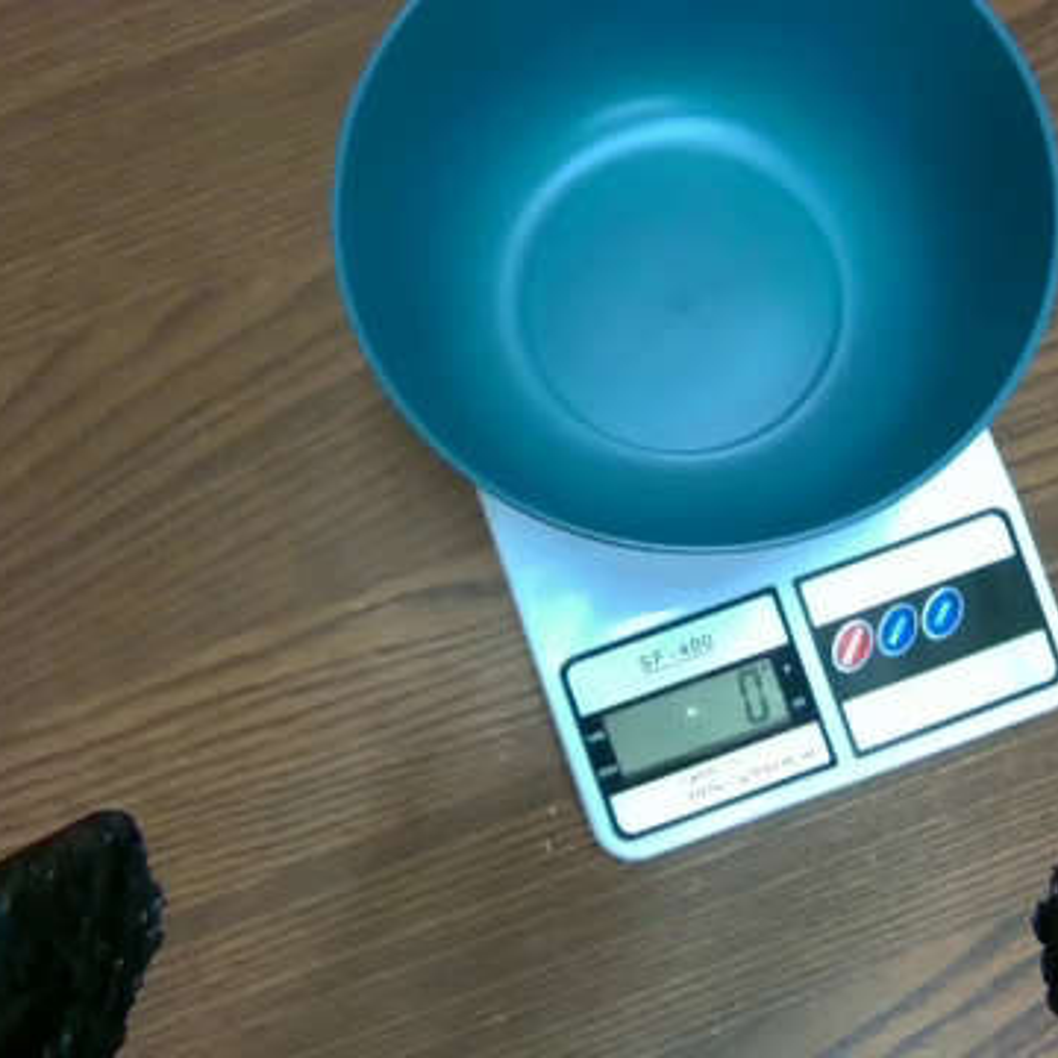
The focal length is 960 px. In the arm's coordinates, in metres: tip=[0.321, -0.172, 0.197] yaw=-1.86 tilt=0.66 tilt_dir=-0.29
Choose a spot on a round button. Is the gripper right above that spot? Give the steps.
Round button: at (947, 601)
Going straight down, the gripper lands at: (616, 777)
Offset right in the picture: about 0.098 m
Offset up in the picture: about 0.052 m
Picture right, in the arm's axes = (cos(yaw), sin(yaw)) = (cos(-1.86), sin(-1.86)) = (-0.285, -0.958)
Picture up, in the arm's axes = (-sin(yaw), cos(yaw)) = (0.958, -0.285)
Move = offset right * picture right + offset up * picture up = 0.098 * (-0.285, -0.958) + 0.052 * (0.958, -0.285) = (0.022, -0.109) m
New position = tip + move = (0.321, -0.172) + (0.022, -0.109) = (0.343, -0.281) m
Distance to move = sqrt(0.022^2 + (-0.109)^2) = 0.111 m
Lined up (within 0.02 m)? 0.111 >= 0.02, so no
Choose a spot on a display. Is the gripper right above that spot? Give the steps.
Display: at (697, 718)
Going straight down, the gripper lands at: (616, 777)
Offset right in the picture: about 0.024 m
Offset up in the picture: about 0.018 m
Picture right, in the arm's axes = (cos(yaw), sin(yaw)) = (cos(-1.86), sin(-1.86)) = (-0.285, -0.958)
Picture up, in the arm's axes = (-sin(yaw), cos(yaw)) = (0.958, -0.285)
Move = offset right * picture right + offset up * picture up = 0.024 * (-0.285, -0.958) + 0.018 * (0.958, -0.285) = (0.010, -0.028) m
New position = tip + move = (0.321, -0.172) + (0.010, -0.028) = (0.331, -0.200) m
Distance to move = sqrt(0.010^2 + (-0.028)^2) = 0.030 m
Lined up (within 0.02 m)? 0.030 >= 0.02, so no
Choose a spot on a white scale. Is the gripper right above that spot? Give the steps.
White scale: at (765, 674)
Going straight down, the gripper lands at: (616, 777)
Offset right in the picture: about 0.044 m
Offset up in the picture: about 0.030 m
Picture right, in the arm's axes = (cos(yaw), sin(yaw)) = (cos(-1.86), sin(-1.86)) = (-0.285, -0.958)
Picture up, in the arm's axes = (-sin(yaw), cos(yaw)) = (0.958, -0.285)
Move = offset right * picture right + offset up * picture up = 0.044 * (-0.285, -0.958) + 0.030 * (0.958, -0.285) = (0.016, -0.051) m
New position = tip + move = (0.321, -0.172) + (0.016, -0.051) = (0.337, -0.223) m
Distance to move = sqrt(0.016^2 + (-0.051)^2) = 0.053 m
Lined up (within 0.02 m)? 0.053 >= 0.02, so no
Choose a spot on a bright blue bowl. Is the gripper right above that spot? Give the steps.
Bright blue bowl: at (706, 204)
Going straight down, the gripper lands at: (616, 777)
Offset right in the picture: about 0.026 m
Offset up in the picture: about 0.168 m
Picture right, in the arm's axes = (cos(yaw), sin(yaw)) = (cos(-1.86), sin(-1.86)) = (-0.285, -0.958)
Picture up, in the arm's axes = (-sin(yaw), cos(yaw)) = (0.958, -0.285)
Move = offset right * picture right + offset up * picture up = 0.026 * (-0.285, -0.958) + 0.168 * (0.958, -0.285) = (0.154, -0.073) m
New position = tip + move = (0.321, -0.172) + (0.154, -0.073) = (0.475, -0.245) m
Distance to move = sqrt(0.154^2 + (-0.073)^2) = 0.170 m
Lined up (within 0.02 m)? 0.170 >= 0.02, so no
